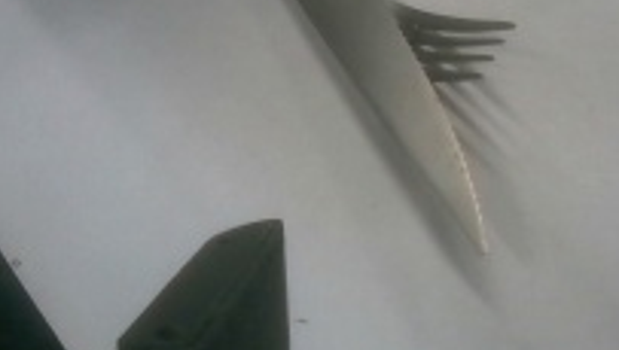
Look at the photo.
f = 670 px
(1) Is the spot at pixel (56,330) set back farther from the camera than the spot at pixel (236,275)? Return a boolean.
Solution: True
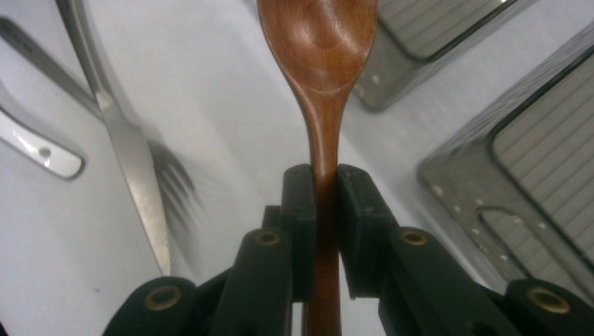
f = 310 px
(2) Is the spot at pixel (512,212) set back farther from the camera than the spot at pixel (55,251)? Return a boolean.
Solution: False
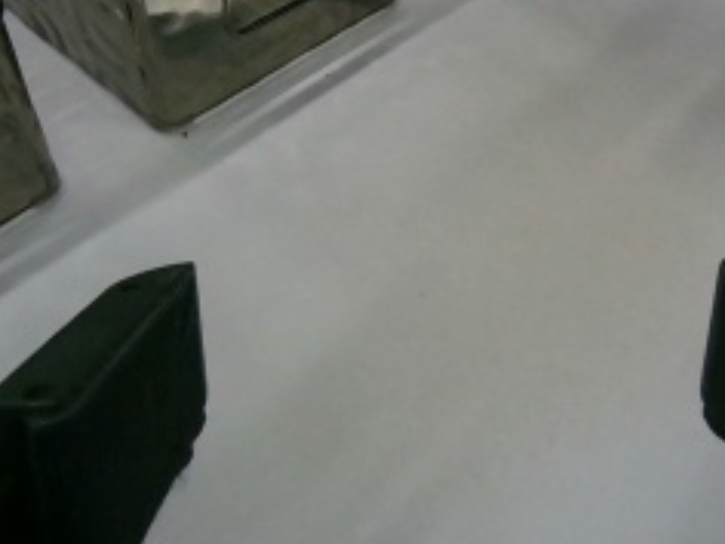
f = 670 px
(3) Is the spot at pixel (523,379) set back farther from the camera than the spot at pixel (84,391)? Return a boolean.
Solution: True
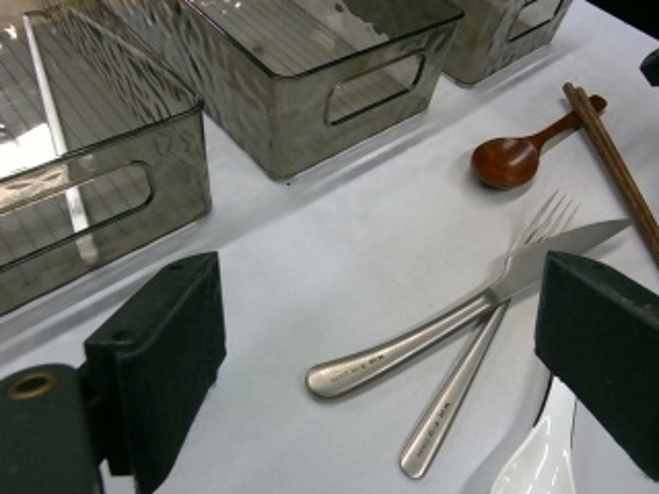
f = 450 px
(4) Is the spot at pixel (454,93) set back farther from the camera than the spot at pixel (497,425)? Return a boolean.
Solution: True
